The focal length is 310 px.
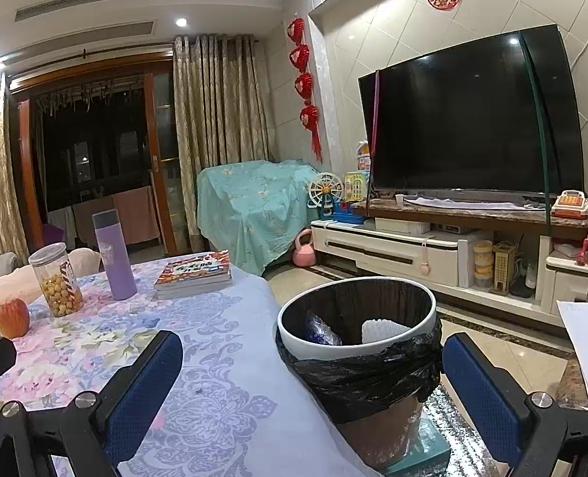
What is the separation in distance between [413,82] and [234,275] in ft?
4.36

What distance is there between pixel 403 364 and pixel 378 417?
0.08m

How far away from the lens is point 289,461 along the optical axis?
0.633 feet

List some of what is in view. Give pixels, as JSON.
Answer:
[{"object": "marble side table", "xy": [578, 387]}, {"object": "white-rimmed trash bin", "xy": [358, 326]}]

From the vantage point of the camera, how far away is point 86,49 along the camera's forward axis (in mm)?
2006

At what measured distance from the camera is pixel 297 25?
211.8 centimetres

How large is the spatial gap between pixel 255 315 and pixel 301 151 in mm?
2410

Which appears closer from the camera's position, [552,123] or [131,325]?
[131,325]

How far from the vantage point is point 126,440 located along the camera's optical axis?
64 mm

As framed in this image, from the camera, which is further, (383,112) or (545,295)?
(383,112)

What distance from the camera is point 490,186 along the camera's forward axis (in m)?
1.18

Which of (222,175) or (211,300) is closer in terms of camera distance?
(211,300)

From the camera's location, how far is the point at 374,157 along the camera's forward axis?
5.493ft

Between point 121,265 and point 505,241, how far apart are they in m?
1.39

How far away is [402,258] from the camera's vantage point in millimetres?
1478

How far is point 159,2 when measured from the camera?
1.82m

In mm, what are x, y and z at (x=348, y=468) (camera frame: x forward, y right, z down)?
(193, 40, 179)

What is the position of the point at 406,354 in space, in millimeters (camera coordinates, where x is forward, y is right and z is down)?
(278, 109, 114)
